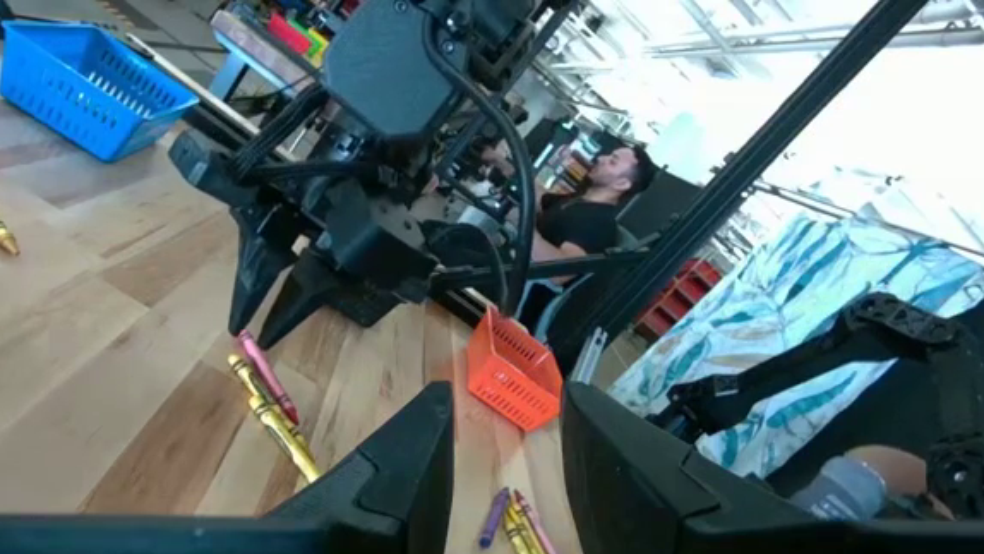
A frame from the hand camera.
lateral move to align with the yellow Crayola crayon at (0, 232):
Left 28.2 cm.
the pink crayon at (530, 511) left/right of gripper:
Right.
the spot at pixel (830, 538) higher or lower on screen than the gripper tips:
Lower.
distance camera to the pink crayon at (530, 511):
47.8 cm.
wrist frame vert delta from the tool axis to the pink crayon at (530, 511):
Down 26.9 cm.
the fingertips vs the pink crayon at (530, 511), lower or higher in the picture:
Higher.
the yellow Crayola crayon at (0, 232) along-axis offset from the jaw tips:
22.1 cm.
